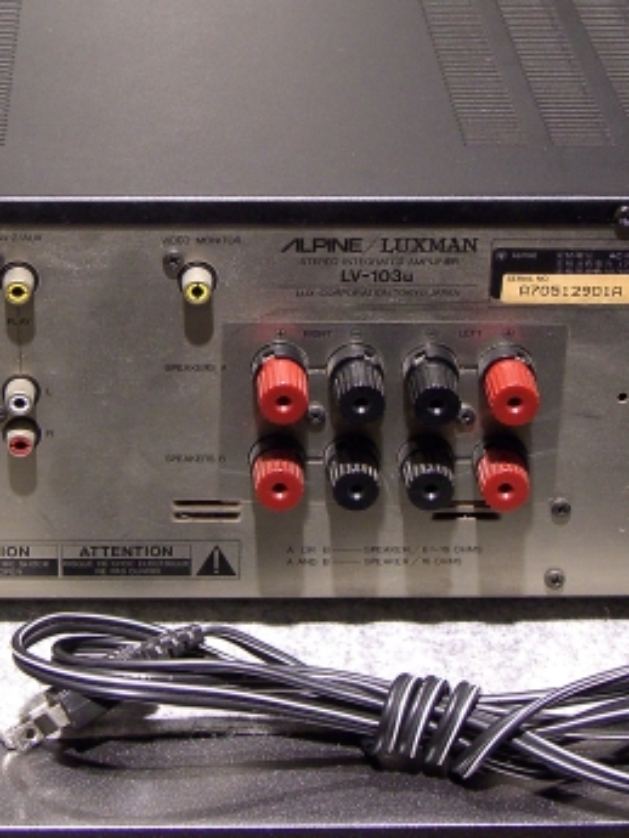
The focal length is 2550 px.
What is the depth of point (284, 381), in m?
0.740
